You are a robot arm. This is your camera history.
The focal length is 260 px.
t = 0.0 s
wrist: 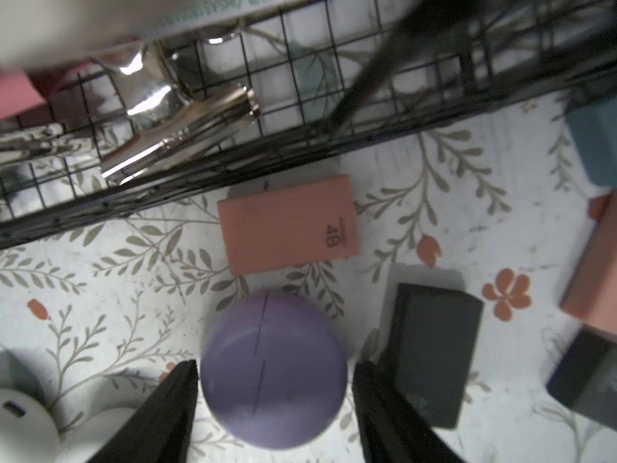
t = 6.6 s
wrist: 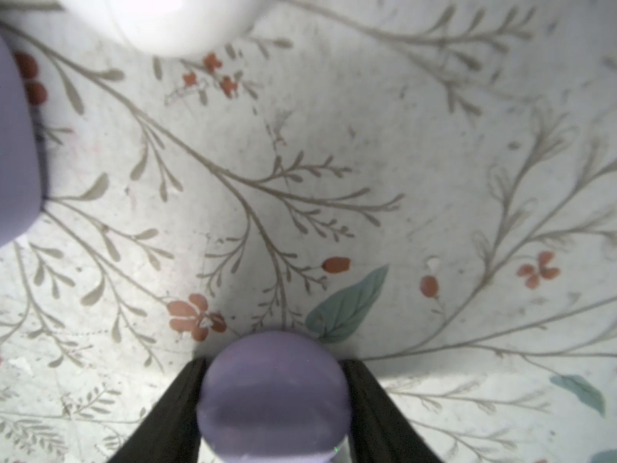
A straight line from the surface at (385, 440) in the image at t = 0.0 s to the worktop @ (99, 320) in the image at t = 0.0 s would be 10.9 centimetres long.
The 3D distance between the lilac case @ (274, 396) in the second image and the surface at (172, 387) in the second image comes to 3.1 centimetres.
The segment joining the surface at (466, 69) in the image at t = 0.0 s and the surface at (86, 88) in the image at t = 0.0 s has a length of 12.6 centimetres.
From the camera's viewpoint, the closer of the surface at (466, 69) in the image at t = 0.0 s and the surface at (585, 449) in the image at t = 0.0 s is the surface at (466, 69) in the image at t = 0.0 s.
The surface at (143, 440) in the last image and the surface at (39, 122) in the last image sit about 7.7 centimetres from each other.
